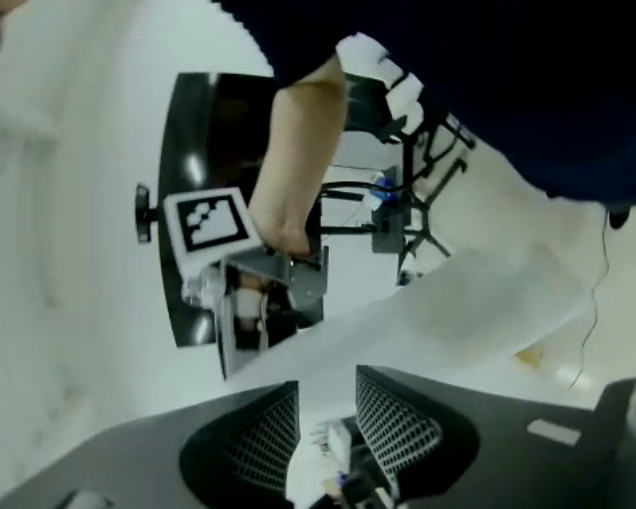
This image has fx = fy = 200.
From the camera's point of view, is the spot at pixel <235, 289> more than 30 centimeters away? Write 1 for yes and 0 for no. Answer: 0
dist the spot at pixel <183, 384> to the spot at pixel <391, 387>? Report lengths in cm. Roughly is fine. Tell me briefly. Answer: Straight line: 169 centimeters.
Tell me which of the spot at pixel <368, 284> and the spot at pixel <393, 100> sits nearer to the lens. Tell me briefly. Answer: The spot at pixel <393, 100>, it seems.
